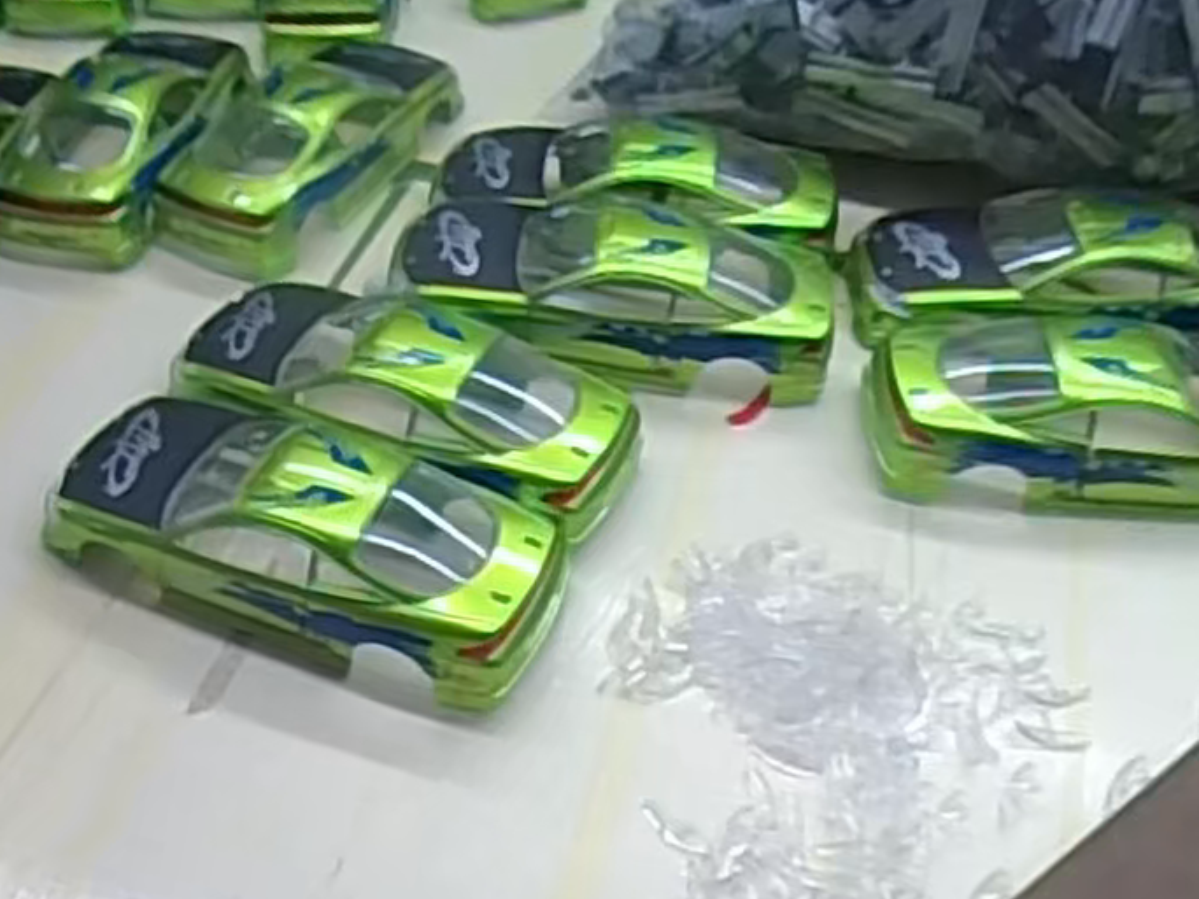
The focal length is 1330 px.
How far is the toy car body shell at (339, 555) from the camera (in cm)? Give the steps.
Edge pixels: (82, 445), (553, 627)
Actual size ~ 12.4 cm
Apparent size = sqrt((553 - 82)**2 + (627 - 445)**2) = 505 px
Depth = focal length * actual size / apparent size = 1330 * 12.4 / 505 = 32.7 cm
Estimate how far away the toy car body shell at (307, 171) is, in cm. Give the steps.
Edge pixels: (196, 261), (409, 48)
Actual size ~ 10.2 cm
Apparent size = sqrt((409 - 196)**2 + (261 - 48)**2) = 301 px
Depth = focal length * actual size / apparent size = 1330 * 10.2 / 301 = 45.1 cm
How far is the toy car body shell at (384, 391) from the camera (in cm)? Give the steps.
Edge pixels: (209, 317), (634, 477)
Actual size ~ 12.3 cm
Apparent size = sqrt((634 - 209)**2 + (477 - 317)**2) = 454 px
Depth = focal length * actual size / apparent size = 1330 * 12.3 / 454 = 36.0 cm
